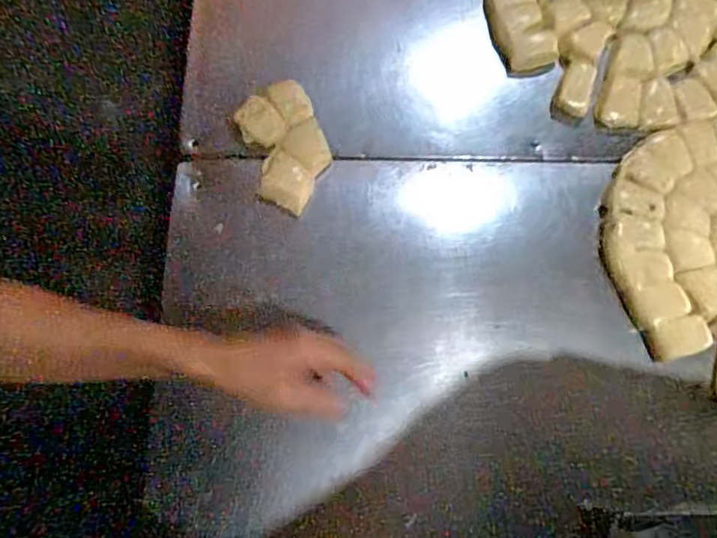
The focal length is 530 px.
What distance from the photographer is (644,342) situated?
1.828 ft

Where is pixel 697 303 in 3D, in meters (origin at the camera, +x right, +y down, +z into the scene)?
(0.348, 0.035, 0.546)

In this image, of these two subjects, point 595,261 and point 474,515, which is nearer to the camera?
point 474,515

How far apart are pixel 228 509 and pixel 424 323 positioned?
0.863 feet

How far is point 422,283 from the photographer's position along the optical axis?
56.8 cm

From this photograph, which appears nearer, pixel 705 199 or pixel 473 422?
pixel 473 422

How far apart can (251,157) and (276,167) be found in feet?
0.15

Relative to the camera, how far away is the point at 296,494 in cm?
51.9

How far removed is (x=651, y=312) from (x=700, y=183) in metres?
0.16

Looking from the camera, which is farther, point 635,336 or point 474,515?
point 635,336

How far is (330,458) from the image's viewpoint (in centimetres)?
52.8

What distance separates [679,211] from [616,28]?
24.2 cm

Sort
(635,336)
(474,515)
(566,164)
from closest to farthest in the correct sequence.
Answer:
1. (474,515)
2. (635,336)
3. (566,164)

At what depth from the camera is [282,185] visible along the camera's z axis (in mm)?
576

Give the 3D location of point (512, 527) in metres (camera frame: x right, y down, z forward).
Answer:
(0.144, 0.242, 0.497)

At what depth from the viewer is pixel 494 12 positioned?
2.131ft

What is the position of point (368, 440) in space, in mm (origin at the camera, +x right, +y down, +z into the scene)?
(11, 171, 531)

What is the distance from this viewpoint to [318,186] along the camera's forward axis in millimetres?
603

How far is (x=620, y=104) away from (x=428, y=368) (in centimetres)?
38.3

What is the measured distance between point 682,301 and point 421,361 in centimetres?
27.7

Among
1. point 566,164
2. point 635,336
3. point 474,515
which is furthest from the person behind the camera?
point 566,164

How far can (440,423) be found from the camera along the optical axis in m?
0.53

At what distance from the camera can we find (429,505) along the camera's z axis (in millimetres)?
515
